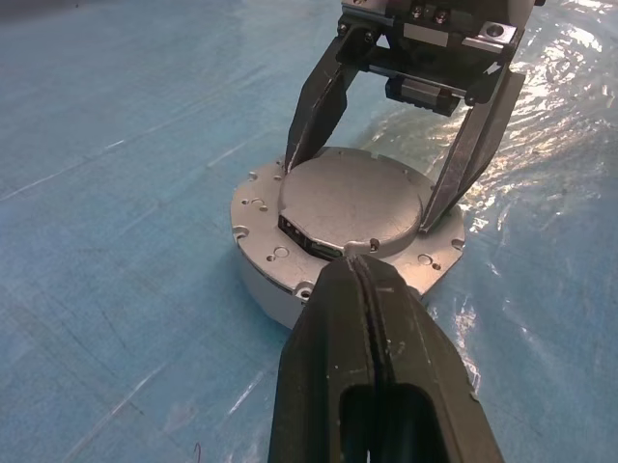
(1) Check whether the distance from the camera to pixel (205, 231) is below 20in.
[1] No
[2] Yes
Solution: [2] Yes
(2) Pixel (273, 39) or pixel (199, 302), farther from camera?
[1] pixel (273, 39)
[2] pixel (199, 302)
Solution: [1] pixel (273, 39)
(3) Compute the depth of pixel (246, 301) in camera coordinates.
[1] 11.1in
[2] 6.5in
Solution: [2] 6.5in
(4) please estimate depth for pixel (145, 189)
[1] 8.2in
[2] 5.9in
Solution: [1] 8.2in
